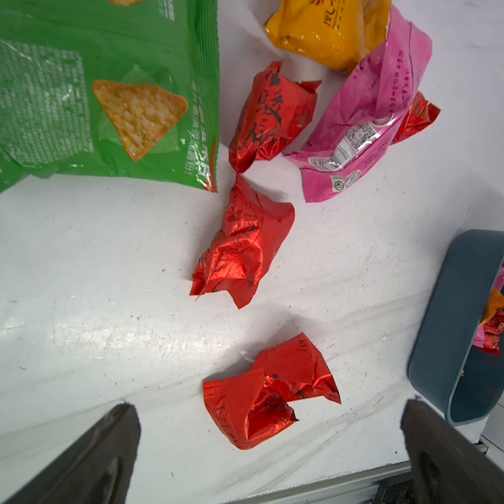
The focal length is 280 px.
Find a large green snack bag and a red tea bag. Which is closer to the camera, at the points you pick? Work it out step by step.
Large green snack bag: at (14, 60), depth ≈ 11.2 cm
Red tea bag: at (232, 268), depth ≈ 20.8 cm
Depths: 11.2 < 20.8
Closer to the camera: large green snack bag
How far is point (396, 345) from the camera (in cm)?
37.4
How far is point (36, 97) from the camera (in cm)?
12.1
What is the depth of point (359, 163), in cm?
20.0
